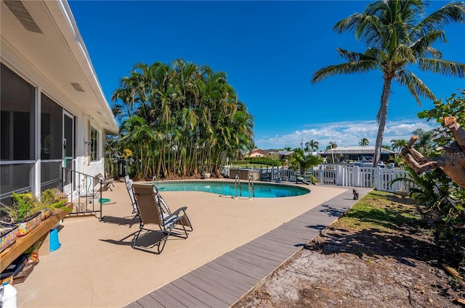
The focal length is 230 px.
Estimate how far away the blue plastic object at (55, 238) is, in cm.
365.8
